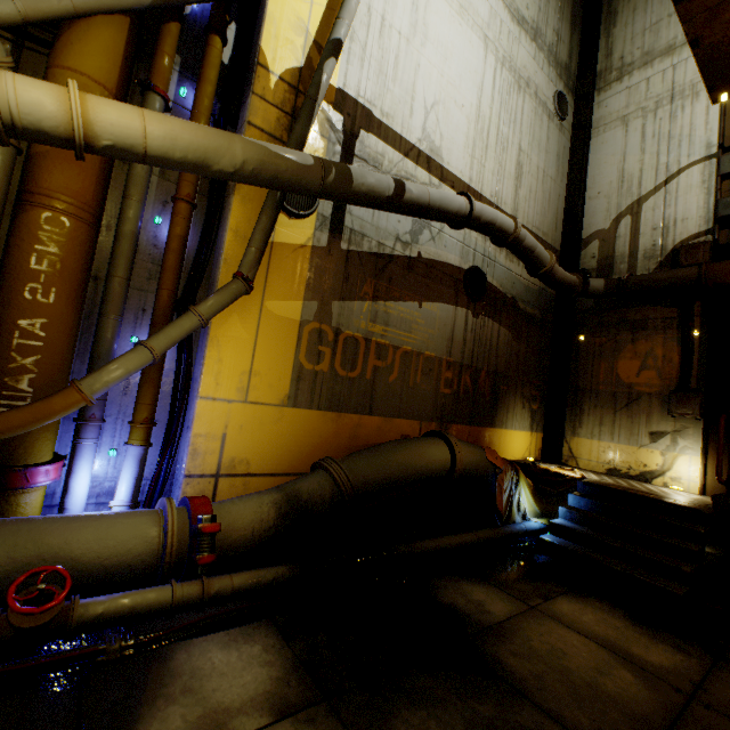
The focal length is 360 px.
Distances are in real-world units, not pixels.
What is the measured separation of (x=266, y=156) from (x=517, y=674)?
587 cm

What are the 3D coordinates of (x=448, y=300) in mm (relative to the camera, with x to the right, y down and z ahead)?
(1839, -1414, 8008)

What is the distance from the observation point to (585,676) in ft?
11.1

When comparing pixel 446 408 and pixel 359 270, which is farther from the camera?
pixel 446 408

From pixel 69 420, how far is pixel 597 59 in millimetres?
16228

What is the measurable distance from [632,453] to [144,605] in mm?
10236

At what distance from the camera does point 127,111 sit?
11.3 feet

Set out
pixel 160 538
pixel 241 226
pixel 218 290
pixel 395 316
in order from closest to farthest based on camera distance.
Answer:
pixel 160 538 < pixel 218 290 < pixel 241 226 < pixel 395 316

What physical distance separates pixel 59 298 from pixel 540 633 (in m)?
6.34

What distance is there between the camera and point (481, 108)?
8.62m

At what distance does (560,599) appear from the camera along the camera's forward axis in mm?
4824

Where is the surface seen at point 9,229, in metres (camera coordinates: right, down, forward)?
(-3.71, -1.41, 3.81)

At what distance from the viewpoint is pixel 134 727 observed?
233cm

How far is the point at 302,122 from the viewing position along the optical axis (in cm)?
535

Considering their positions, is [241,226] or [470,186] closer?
[241,226]

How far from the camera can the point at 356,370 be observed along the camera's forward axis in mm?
6547

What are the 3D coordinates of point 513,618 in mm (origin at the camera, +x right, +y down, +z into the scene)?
(1714, 2922, 4203)

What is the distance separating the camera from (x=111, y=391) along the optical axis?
4754mm

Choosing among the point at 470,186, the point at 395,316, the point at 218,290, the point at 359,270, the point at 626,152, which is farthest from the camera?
the point at 626,152

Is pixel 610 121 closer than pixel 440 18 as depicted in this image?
No

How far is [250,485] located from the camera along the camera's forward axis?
5.42m

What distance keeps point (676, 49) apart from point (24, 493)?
639 inches

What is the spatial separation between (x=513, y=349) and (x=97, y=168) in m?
9.00
